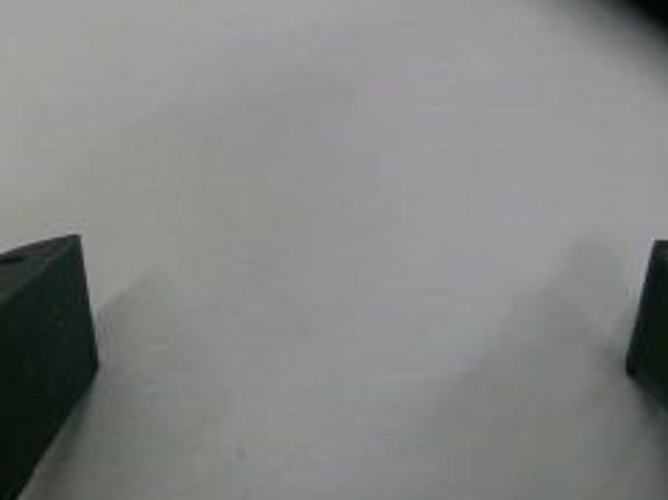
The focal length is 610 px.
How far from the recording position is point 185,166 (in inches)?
4.61

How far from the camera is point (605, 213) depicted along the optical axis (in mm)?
116

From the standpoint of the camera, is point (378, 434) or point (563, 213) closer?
point (378, 434)

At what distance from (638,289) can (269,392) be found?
68 mm

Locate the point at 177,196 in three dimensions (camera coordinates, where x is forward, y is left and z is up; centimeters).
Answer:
(11.4, 2.9, 1.0)

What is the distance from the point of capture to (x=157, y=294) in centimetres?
10.5

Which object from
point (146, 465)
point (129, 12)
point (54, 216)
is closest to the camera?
point (146, 465)

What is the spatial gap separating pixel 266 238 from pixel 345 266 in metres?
0.015

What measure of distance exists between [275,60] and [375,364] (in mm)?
69

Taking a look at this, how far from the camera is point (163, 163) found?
117 mm

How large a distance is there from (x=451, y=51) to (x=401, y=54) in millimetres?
11

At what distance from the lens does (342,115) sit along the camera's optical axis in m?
0.125

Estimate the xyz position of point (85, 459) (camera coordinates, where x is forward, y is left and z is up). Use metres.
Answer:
(0.091, 0.038, -0.032)

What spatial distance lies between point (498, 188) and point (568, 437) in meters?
0.048

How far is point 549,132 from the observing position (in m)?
0.125

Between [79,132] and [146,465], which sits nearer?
[146,465]

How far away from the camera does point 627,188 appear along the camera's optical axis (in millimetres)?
119

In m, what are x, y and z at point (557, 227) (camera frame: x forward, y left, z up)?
(0.114, -0.042, 0.004)

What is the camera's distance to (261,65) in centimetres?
13.0

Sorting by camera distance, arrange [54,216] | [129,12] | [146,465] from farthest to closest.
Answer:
[129,12]
[54,216]
[146,465]

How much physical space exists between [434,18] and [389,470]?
9.9cm

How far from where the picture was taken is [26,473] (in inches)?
2.85

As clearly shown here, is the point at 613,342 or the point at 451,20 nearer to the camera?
the point at 613,342
